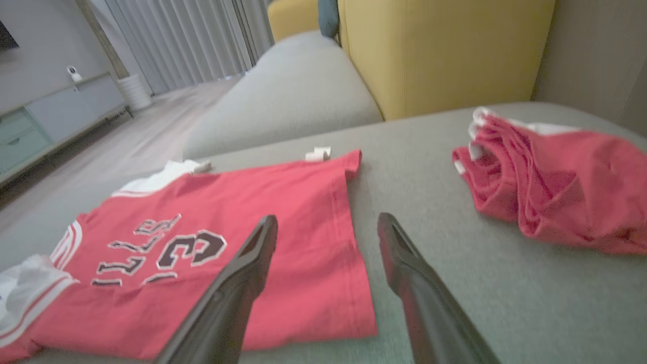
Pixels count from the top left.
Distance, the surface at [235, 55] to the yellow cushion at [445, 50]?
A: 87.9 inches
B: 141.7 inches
B
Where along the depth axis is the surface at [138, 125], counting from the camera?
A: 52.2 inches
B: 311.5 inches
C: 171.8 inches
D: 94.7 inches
D
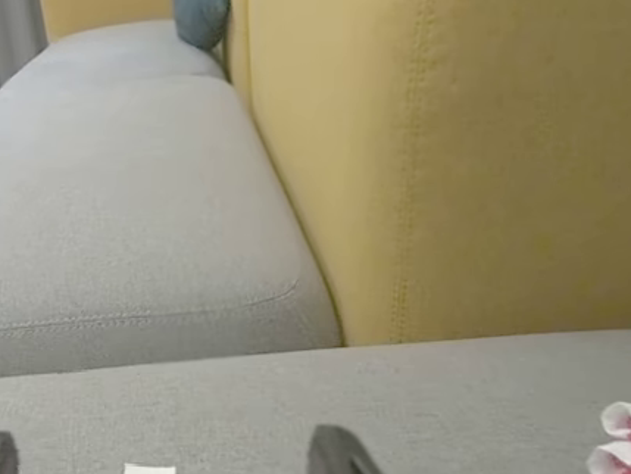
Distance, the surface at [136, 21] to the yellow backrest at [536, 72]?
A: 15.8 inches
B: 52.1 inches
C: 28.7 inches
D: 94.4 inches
D
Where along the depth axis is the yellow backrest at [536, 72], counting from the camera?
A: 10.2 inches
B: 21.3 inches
B
